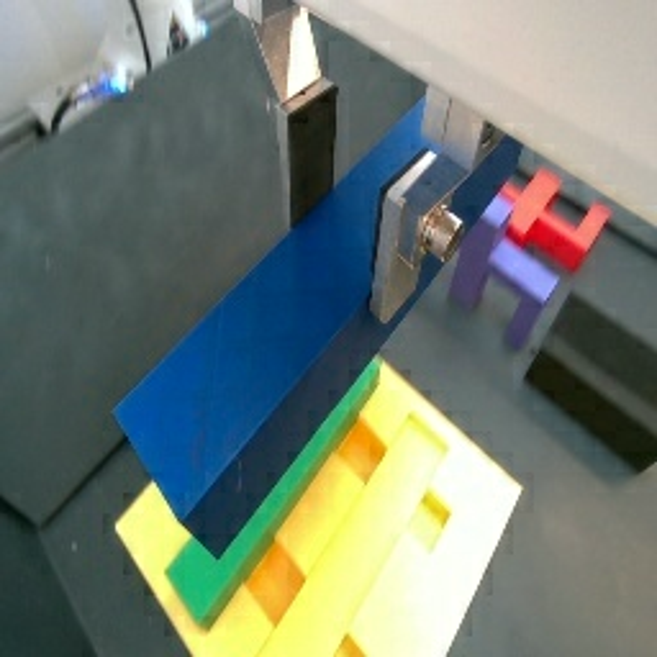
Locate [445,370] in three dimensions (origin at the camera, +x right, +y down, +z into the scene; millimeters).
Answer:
(134, 32, 432)

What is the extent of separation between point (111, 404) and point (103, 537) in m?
0.092

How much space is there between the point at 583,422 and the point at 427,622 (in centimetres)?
23.6

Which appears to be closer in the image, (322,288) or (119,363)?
(322,288)

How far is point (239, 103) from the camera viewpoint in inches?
17.69

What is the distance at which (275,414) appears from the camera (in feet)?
0.439

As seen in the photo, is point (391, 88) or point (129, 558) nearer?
point (129, 558)

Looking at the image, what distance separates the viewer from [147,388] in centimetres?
13.4

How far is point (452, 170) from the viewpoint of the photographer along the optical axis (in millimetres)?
115

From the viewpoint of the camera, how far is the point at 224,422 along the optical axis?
129 millimetres

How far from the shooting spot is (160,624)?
32.9 centimetres

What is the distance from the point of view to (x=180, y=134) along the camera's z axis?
0.414m

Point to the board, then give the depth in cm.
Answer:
[386,553], 30.8 cm

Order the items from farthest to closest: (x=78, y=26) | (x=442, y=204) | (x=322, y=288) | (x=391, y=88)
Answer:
(x=78, y=26), (x=391, y=88), (x=322, y=288), (x=442, y=204)

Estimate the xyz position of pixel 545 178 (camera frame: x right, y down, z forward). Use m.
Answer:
(0.292, -0.150, 0.519)

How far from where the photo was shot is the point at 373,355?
182 millimetres

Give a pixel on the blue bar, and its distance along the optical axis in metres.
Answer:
[283,360], 0.139 metres

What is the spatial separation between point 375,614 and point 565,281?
0.382 m

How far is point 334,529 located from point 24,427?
10.96 inches
